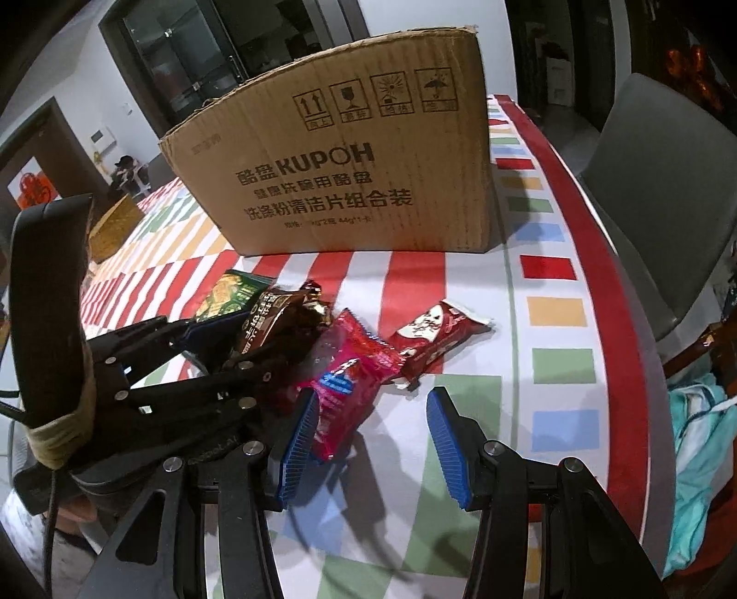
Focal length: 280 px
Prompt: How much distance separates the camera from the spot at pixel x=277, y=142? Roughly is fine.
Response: roughly 5 in

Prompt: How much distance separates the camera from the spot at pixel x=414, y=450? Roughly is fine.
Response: roughly 5 in

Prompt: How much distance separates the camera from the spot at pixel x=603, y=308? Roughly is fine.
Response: roughly 6 in

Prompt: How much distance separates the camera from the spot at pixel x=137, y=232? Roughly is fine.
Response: roughly 20 in

